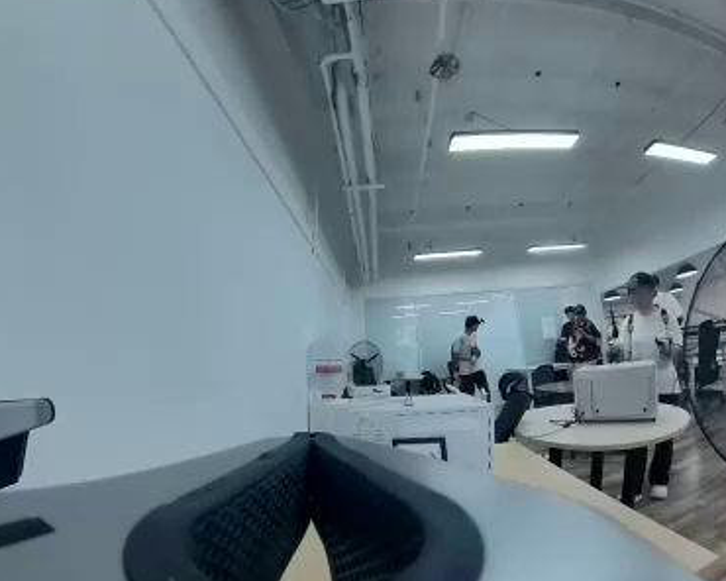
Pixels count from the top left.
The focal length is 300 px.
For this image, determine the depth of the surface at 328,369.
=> The surface at 328,369 sits about 2.195 m away.
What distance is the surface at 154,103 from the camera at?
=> I'd estimate 0.607 m.
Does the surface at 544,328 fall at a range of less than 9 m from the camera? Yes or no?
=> yes
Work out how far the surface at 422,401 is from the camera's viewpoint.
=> Its depth is about 1.011 m.
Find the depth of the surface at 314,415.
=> Depth: 2.108 m.
